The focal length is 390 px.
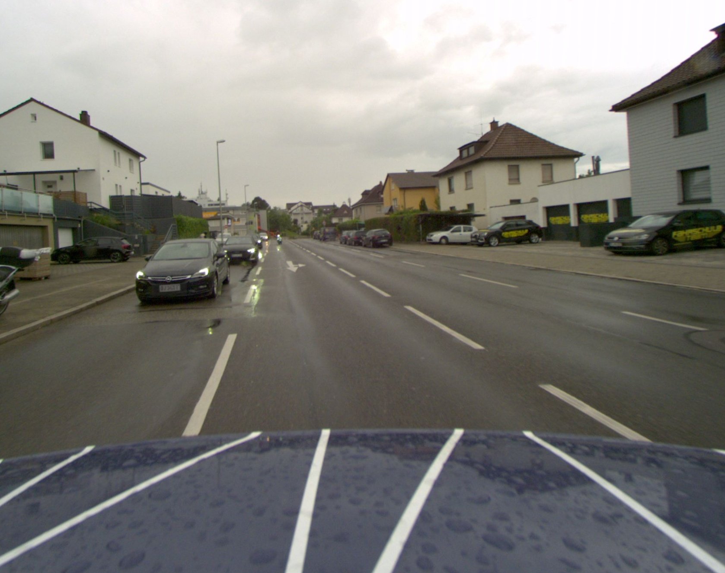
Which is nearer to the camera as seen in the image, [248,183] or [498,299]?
[498,299]

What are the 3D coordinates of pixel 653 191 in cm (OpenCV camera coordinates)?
(1290, -436, 1851)

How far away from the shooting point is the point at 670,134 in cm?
1734

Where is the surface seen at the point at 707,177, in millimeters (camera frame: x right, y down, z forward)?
(13679, -4500, 16695)

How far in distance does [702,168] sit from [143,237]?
30.9 metres

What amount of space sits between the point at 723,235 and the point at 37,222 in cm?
3055

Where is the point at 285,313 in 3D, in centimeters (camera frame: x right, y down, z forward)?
(-163, 53, 810)

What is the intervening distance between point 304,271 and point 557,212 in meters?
18.2

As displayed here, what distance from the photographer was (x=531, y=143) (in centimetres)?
3329

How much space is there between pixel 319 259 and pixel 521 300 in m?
14.2

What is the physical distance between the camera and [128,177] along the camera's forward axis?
32039 millimetres

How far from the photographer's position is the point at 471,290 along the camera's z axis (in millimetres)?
10530

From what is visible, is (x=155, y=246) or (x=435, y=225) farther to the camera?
(x=435, y=225)

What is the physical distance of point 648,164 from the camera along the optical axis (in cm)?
1849

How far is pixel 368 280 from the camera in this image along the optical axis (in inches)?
504

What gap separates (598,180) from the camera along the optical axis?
21.8 meters

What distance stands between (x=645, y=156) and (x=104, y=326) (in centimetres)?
2213

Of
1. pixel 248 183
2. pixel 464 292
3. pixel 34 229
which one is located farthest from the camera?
pixel 248 183

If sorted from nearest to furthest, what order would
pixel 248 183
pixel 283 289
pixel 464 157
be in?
1. pixel 283 289
2. pixel 464 157
3. pixel 248 183

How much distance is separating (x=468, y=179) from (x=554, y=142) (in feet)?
24.5

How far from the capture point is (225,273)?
11.1 metres

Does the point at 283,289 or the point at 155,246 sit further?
the point at 155,246

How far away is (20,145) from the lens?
25.4 meters
